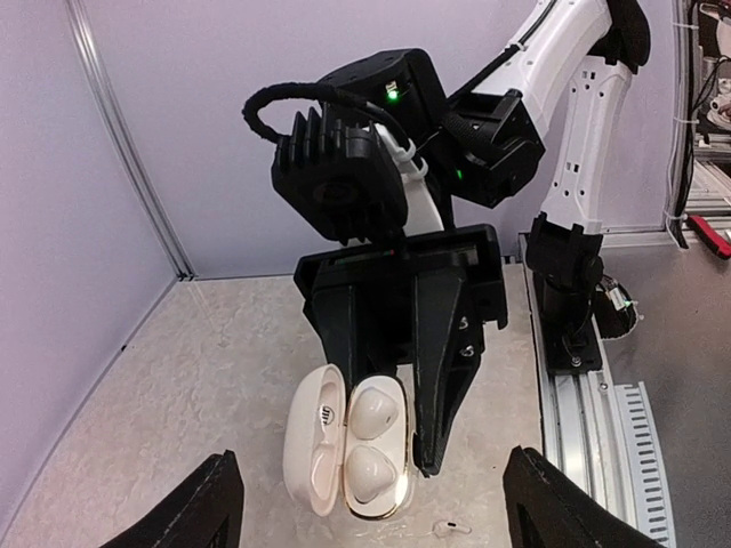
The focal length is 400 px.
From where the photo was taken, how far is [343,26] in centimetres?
52.7

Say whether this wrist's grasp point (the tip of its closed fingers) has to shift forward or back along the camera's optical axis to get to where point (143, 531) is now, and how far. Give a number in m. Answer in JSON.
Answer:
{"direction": "back", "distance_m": 0.039}

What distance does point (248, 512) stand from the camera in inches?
14.77

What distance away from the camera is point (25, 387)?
480mm

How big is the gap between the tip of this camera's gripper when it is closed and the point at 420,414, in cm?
4.8

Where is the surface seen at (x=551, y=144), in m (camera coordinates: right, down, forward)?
(0.292, -0.206, 0.571)

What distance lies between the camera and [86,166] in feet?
2.057

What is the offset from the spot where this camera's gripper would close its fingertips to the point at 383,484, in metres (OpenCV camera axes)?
(0.004, 0.015, 0.021)

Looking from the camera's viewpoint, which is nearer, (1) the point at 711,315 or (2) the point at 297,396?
(2) the point at 297,396

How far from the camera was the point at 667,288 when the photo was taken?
481 millimetres

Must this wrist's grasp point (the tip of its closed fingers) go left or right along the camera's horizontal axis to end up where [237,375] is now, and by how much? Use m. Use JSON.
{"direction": "left", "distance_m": 0.190}

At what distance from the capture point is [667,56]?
427 millimetres

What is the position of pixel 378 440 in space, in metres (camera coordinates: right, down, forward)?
(0.004, 0.054, 0.125)

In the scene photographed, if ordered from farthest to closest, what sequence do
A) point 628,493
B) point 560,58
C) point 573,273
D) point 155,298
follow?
1. point 155,298
2. point 573,273
3. point 628,493
4. point 560,58

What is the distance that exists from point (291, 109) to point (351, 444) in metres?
0.621

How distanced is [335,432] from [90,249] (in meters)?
0.736

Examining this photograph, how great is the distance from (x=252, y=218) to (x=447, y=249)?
660mm

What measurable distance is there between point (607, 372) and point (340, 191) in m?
0.428

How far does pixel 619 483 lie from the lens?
0.303m

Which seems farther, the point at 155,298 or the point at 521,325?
the point at 155,298

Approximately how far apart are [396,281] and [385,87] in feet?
0.342

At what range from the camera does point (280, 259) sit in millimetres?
826

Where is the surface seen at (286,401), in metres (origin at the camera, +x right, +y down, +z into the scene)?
(-0.104, 0.163, 0.497)

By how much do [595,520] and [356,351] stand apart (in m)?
0.112

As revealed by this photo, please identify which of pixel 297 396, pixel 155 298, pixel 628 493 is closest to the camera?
pixel 297 396

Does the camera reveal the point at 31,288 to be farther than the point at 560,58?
Yes

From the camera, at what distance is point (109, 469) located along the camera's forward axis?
44.1cm
